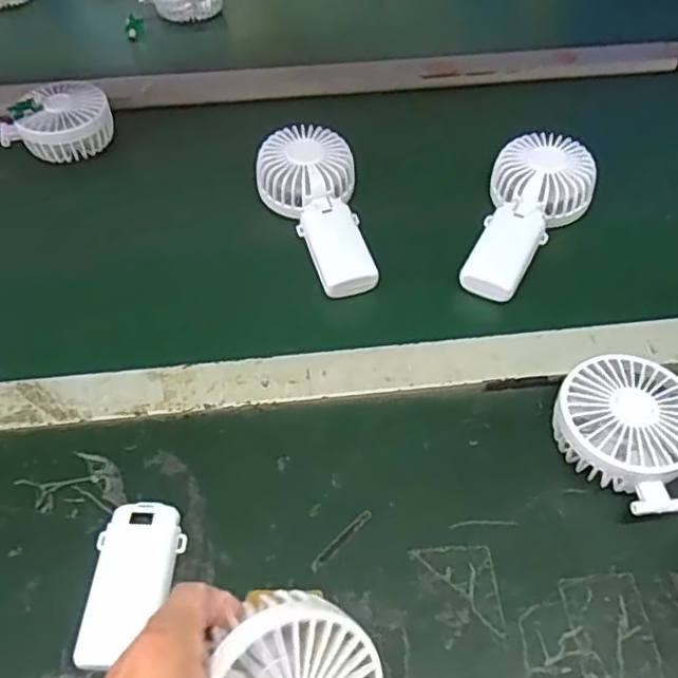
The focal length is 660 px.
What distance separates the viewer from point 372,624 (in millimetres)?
373

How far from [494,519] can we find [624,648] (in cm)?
9.8

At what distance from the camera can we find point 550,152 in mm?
572

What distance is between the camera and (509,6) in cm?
94.3

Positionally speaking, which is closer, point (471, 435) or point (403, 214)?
point (471, 435)

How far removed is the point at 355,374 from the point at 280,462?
0.277 ft

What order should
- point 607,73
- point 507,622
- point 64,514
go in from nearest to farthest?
1. point 507,622
2. point 64,514
3. point 607,73

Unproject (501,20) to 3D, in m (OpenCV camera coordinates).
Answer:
(0.233, -0.457, 0.942)

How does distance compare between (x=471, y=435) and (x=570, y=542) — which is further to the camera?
(x=471, y=435)

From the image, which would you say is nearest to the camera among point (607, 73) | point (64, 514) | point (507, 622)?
point (507, 622)

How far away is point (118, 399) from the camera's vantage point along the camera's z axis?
1.525ft

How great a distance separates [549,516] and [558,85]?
50.8 centimetres

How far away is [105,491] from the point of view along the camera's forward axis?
0.43 metres

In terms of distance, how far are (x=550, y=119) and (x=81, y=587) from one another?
64.1cm

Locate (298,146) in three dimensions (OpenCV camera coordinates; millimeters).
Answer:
(-36, -171, 581)

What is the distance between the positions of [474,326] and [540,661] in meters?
0.27

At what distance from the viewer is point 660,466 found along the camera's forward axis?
0.40m

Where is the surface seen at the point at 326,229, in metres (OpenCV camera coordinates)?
(-0.010, -0.091, 0.546)

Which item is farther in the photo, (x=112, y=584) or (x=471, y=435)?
(x=471, y=435)

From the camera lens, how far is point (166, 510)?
409mm

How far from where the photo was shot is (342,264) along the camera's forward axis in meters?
0.53

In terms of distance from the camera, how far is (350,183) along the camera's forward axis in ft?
1.93

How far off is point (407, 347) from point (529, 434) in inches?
4.21
